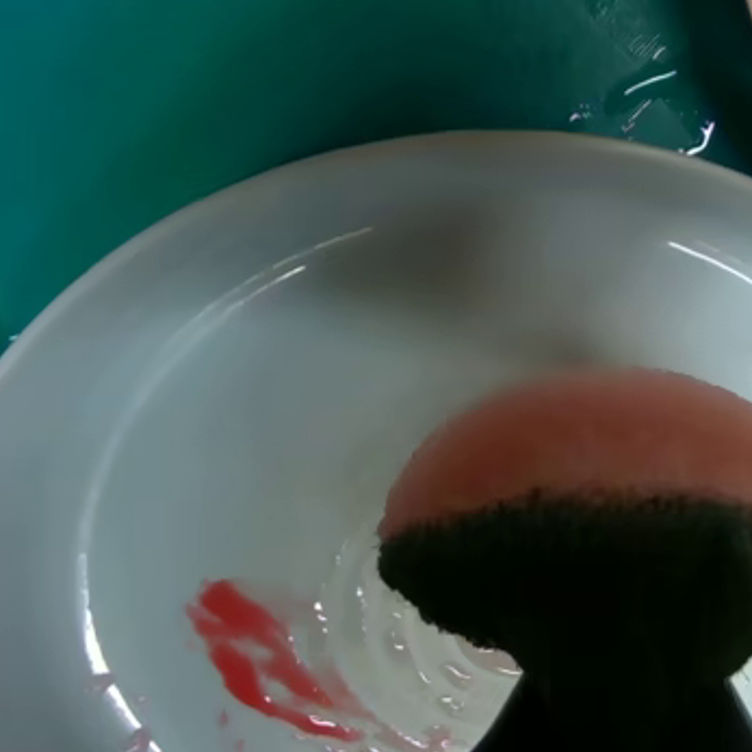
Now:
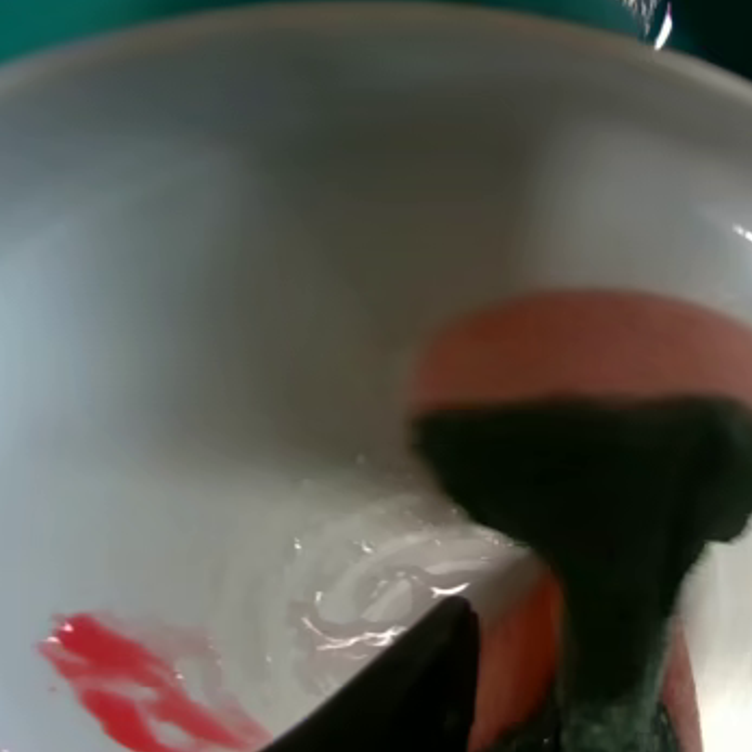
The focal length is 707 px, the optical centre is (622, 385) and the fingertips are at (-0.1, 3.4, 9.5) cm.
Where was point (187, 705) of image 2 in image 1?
[293, 666]
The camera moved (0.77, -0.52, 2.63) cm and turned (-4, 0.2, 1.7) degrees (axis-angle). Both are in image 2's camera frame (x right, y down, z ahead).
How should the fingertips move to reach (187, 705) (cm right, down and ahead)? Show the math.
In image 1: (293, 666)
Lens distortion: small
Corrected for the turn = (293, 666) rotated by (4, -0.2, -1.7) degrees = (306, 620)
Parallax in x = 306 - 187 = 119 px
Pixels from centre = 306 - 622 = -316 px
Depth = (focal length * move right - pixels from centre * move ahead) / parallax = (707 * 0.77 - (-316) * 2.63) / 119 = (544.39 - (-831.08)) / 119 = 1375.47 / 119 = 11.6 cm
Right of the camera = (x - centre x) * depth / focal length = (187 - 622) * 11.6 / 707 = -7.1 cm
Down from the camera = (y - centre y) * depth / focal length = (705 - 385) * 11.6 / 707 = 5.3 cm
From the fingertips = (right, down, depth) - fingertips = (-7.1, 5.3, 11.6) - (-0.1, 3.4, 9.5) = (-7.0, 1.9, 2.1) cm
Between the fingers? no
